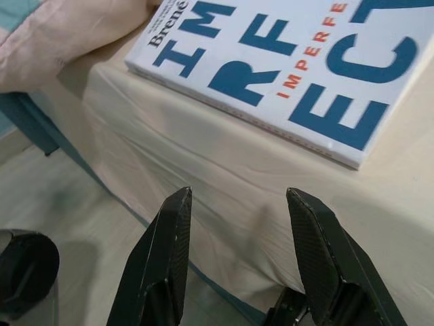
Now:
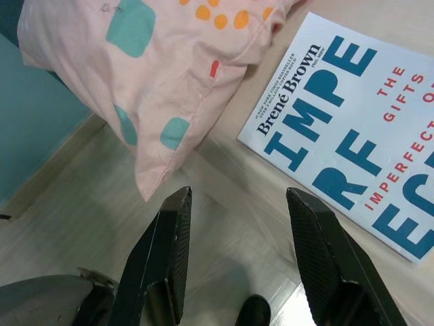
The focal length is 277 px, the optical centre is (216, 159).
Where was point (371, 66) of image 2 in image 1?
out of view
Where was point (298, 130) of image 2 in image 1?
[196, 31]
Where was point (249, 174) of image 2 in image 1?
[132, 102]
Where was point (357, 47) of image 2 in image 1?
out of view
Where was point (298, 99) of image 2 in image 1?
[198, 2]
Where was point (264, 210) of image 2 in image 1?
[157, 168]
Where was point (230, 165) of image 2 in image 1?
[112, 99]
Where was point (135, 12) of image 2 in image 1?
out of view
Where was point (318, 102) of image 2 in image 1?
out of view
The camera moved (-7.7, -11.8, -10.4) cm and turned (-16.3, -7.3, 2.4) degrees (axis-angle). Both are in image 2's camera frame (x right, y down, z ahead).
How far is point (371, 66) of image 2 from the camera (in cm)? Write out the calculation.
Same point in image 1: out of view, so can't triangulate
Depth: about 24.3 cm
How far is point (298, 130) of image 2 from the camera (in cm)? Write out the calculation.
Same point in image 1: (196, 31)
Lens distortion: small
Corrected for the turn = (196, 31) rotated by (16.3, 7.3, -2.4) degrees = (223, -82)
Parallax in y = -82 - 130 = -212 px
Pixels from centre = -82 - 159 = -241 px
Depth = (focal length * move down - pixels from centre * move ahead) / parallax = (277 * (-11.8) - (-241) * (-10.4)) / (-212) = (-3268.6 - 2506.4) / (-212) = -5775 / (-212) = 27.2 cm
